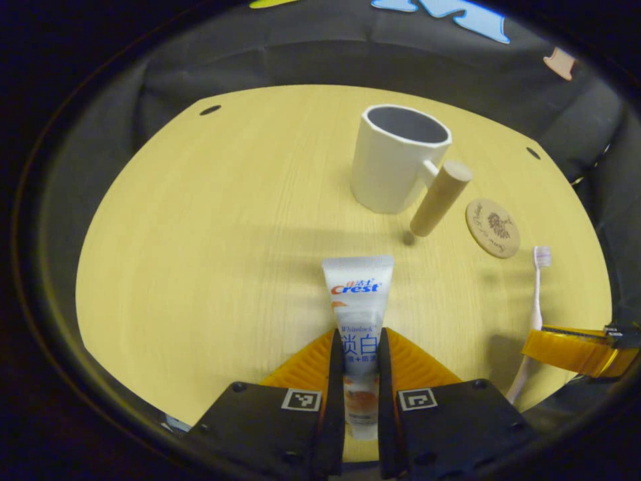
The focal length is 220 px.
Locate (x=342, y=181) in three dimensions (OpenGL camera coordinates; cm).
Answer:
(2.5, 8.2, -25.2)

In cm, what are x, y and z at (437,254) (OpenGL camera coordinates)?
(12.3, -1.6, -20.2)

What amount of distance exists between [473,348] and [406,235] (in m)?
0.16

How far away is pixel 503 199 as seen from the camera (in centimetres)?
24.2

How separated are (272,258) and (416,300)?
5.74 inches

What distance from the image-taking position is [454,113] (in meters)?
0.39

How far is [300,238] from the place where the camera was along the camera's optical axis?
0.21m

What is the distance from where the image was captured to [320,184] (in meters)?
0.25

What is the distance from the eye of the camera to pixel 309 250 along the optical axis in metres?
0.21

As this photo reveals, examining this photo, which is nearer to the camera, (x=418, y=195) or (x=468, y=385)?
(x=468, y=385)

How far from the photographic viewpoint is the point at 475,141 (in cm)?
32.1

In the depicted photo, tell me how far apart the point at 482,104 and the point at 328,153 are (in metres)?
0.57

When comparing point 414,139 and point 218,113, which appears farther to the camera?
point 218,113

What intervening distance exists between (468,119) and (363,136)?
490 mm

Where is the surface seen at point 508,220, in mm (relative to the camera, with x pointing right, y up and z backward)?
(269, 38, -220)

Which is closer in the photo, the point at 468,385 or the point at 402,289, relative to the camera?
the point at 468,385

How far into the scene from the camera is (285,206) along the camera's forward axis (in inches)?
9.19

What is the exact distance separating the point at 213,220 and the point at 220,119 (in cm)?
30.8

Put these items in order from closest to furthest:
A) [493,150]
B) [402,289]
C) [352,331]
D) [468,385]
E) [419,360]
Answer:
[468,385] → [419,360] → [352,331] → [402,289] → [493,150]

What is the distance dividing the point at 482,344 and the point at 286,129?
0.43 meters

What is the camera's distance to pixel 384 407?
0.189 ft

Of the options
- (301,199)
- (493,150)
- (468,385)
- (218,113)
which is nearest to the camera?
(468,385)

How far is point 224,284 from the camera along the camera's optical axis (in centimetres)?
19.1
